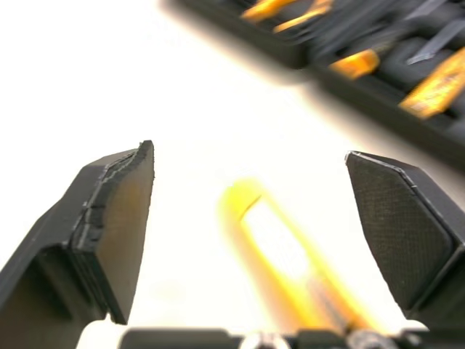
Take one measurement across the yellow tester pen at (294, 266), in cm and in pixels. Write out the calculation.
Actual span ≈ 2.9 cm
Edges: (273, 284), (317, 249)
Apparent span = √((317 - 273)² + (284 - 249)²) = 56 px
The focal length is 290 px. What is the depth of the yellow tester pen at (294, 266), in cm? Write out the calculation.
Distance from the camera = focal length × actual span / apparent span = 290 × 2.9 / 56 = 15.0 cm
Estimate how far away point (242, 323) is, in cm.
13.8
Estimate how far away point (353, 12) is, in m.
0.27
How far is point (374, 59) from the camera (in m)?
0.22
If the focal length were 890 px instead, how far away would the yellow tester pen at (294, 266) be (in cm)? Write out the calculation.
Distance from the camera = focal length × actual span / apparent span = 890 × 2.9 / 56 = 46.1 cm
